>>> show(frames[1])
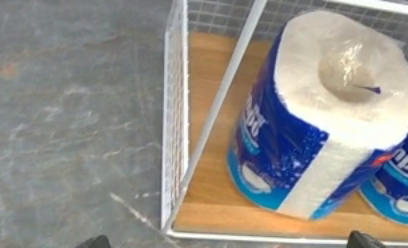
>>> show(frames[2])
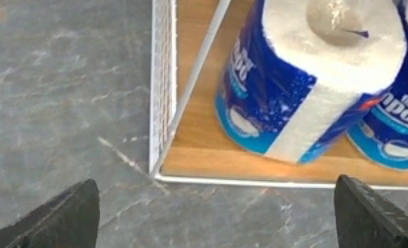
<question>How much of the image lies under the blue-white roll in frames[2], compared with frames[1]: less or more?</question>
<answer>more</answer>
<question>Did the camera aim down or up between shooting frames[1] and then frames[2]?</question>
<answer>down</answer>
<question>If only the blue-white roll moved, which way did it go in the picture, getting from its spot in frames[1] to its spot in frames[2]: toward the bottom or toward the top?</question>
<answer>toward the top</answer>
